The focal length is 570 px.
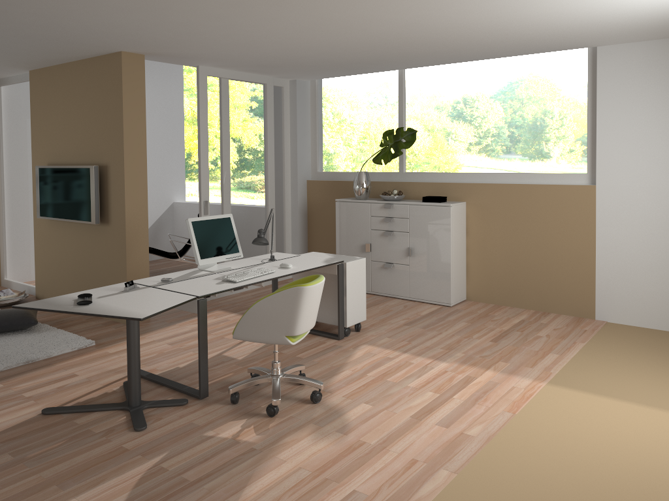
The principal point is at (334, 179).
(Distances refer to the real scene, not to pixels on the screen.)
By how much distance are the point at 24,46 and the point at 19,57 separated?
608mm

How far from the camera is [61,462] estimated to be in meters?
3.02

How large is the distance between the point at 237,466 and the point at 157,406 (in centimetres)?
95

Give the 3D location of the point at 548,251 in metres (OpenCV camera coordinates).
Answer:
(2.16, 0.73, 5.81)

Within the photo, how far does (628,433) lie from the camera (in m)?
3.28

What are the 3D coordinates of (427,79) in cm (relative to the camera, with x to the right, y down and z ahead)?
(108, -117, 669)

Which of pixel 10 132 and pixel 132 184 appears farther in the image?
pixel 10 132

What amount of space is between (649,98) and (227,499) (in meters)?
4.77

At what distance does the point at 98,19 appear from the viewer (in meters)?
4.24

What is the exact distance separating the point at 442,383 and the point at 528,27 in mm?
2840

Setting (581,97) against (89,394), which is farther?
(581,97)

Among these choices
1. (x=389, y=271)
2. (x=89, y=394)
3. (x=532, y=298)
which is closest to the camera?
(x=89, y=394)

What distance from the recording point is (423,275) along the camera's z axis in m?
6.26

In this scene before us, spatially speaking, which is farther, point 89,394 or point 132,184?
point 132,184

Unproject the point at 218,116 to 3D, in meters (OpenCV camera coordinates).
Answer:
(-1.33, -0.72, 6.58)

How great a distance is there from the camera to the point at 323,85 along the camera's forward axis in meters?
7.62

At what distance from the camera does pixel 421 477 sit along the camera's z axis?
2.85 meters

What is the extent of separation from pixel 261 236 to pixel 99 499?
2.27 m

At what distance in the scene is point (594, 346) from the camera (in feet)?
15.7

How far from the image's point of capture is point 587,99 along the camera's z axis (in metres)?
5.62

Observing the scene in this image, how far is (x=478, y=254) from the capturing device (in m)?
6.27

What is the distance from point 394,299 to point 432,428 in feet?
10.2

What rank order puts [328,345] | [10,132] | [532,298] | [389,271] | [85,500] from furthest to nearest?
[10,132]
[389,271]
[532,298]
[328,345]
[85,500]
